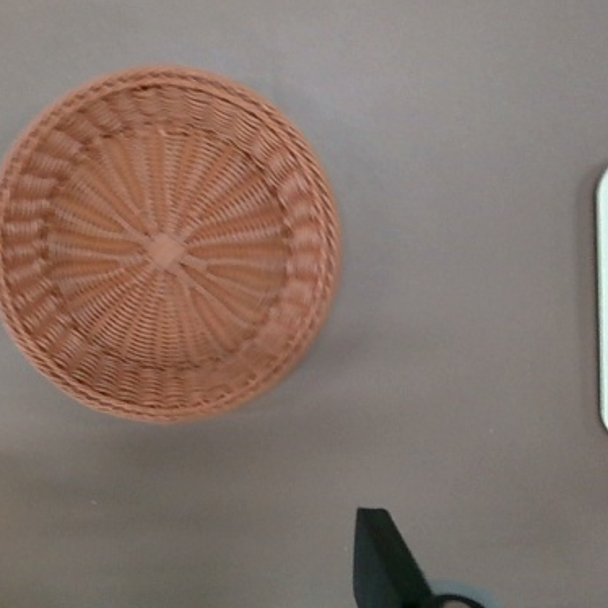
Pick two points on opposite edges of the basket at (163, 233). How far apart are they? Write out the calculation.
True size ≈ 29.0 cm
Opposite edges: (163, 67), (163, 421)
Size in the image = 421 − 67 = 354 px
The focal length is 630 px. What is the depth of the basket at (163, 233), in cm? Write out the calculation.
Depth = focal length × true size / size in the image = 630 × 29.0 / 354 = 51.6 cm
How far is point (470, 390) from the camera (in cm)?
58.9
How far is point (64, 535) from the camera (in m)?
0.627
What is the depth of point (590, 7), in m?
0.531
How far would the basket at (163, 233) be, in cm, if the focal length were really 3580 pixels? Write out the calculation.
Depth = focal length × true size / size in the image = 3580 × 29.0 / 354 = 293.3 cm
